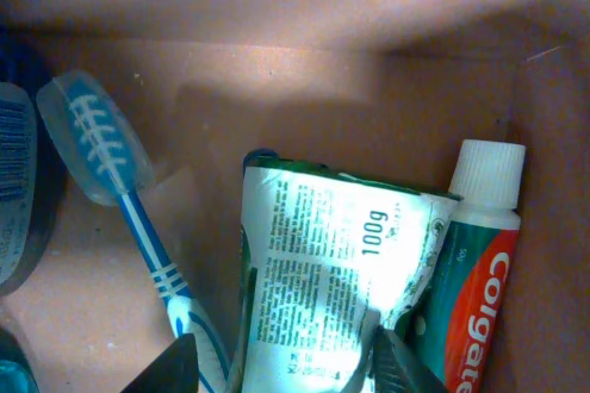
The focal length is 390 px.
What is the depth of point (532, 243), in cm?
10.7
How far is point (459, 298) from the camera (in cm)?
10.5
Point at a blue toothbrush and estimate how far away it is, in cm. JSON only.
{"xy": [98, 144], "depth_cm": 10.3}
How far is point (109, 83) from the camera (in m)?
0.121
